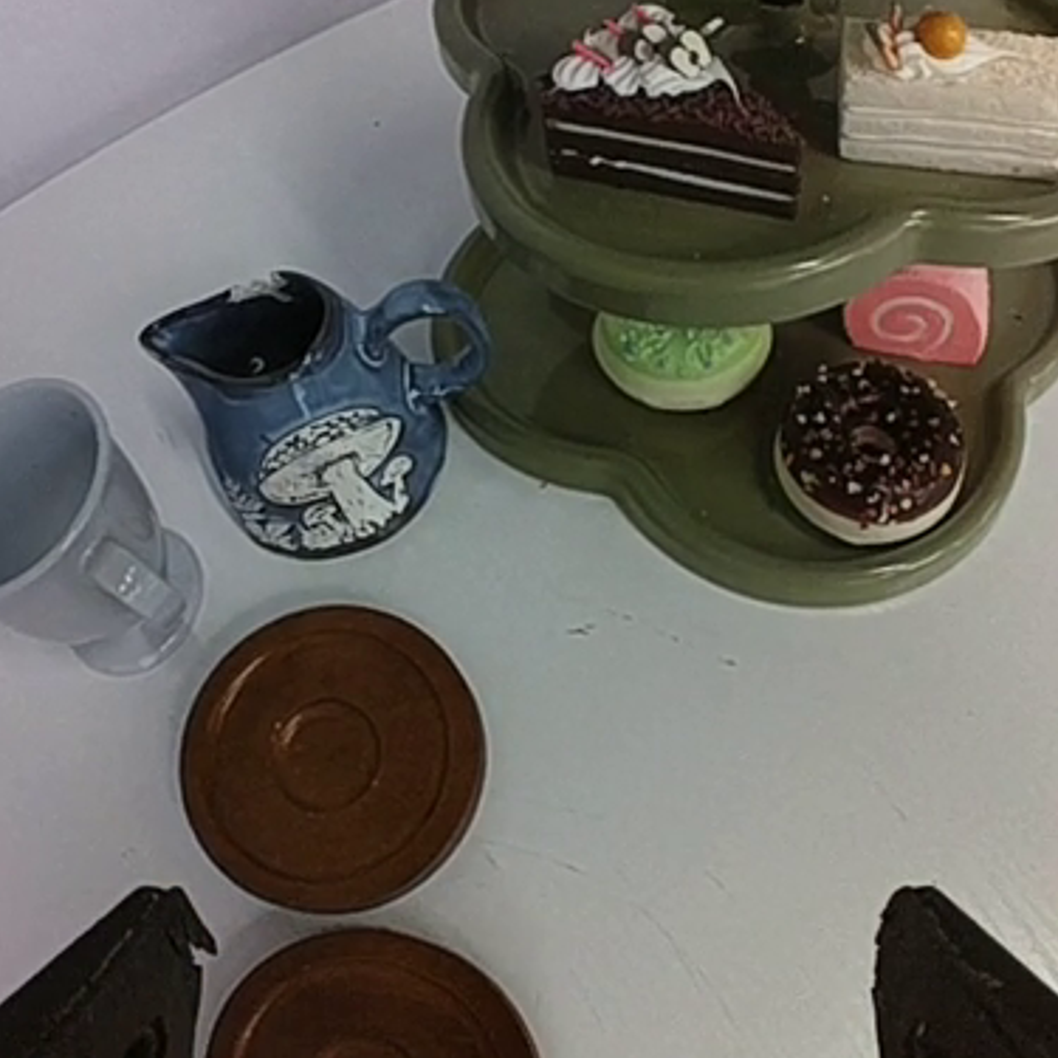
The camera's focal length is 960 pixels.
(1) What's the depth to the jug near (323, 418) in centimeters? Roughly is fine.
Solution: 32 cm
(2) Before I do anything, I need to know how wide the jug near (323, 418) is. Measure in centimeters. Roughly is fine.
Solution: 11 cm
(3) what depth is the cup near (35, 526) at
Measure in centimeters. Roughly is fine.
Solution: 32 cm
